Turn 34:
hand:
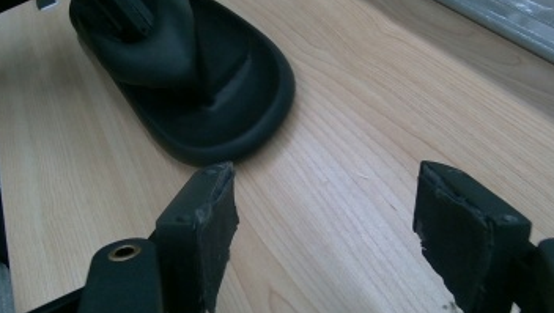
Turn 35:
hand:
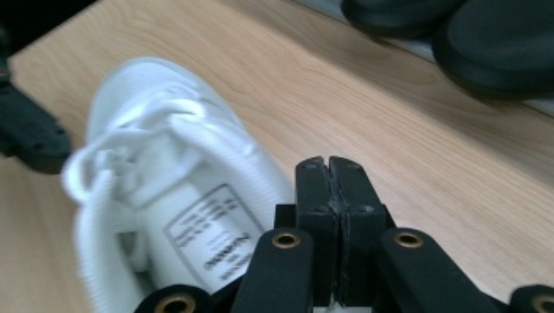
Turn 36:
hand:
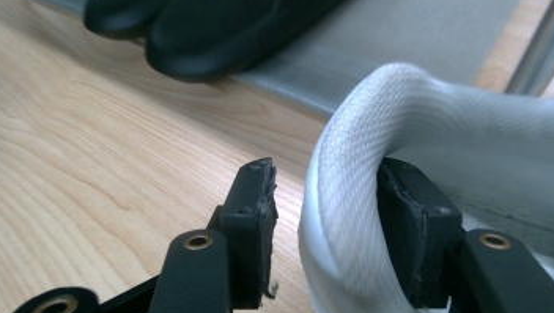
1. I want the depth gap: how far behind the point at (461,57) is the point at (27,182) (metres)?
about 0.063 meters
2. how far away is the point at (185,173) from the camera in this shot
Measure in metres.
about 0.210 meters
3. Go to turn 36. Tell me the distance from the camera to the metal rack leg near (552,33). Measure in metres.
about 0.164 meters
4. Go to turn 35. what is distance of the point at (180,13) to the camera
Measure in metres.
about 0.382 meters
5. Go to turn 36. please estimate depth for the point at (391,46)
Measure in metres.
about 0.204 meters
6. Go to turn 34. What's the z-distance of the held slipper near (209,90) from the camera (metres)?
about 0.248 meters
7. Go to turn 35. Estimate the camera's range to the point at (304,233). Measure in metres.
about 0.074 meters
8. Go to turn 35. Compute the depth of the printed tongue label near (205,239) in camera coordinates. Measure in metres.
about 0.129 meters
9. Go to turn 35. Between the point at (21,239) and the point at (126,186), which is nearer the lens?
the point at (126,186)
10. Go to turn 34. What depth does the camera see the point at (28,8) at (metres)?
about 0.410 meters
